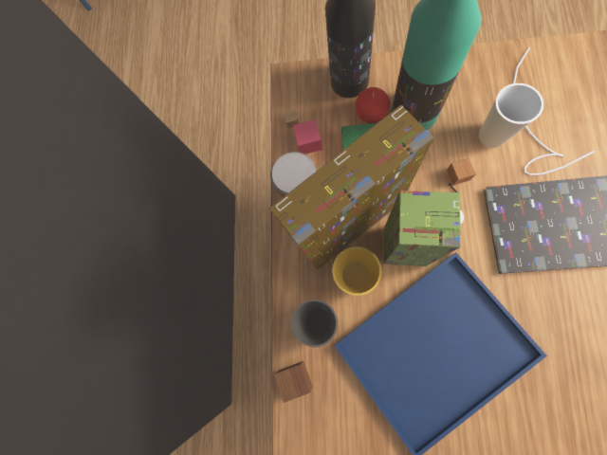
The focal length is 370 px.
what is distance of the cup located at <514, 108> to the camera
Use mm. 622 millimetres.
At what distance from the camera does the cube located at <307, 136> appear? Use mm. 671 millimetres.
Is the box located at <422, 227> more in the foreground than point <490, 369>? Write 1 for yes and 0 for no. 1
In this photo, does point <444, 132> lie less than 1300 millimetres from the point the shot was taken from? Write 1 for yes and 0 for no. 1
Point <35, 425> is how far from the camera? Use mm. 560 millimetres.
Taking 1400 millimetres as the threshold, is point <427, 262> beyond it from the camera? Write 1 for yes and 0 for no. 0
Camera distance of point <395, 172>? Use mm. 425 millimetres.
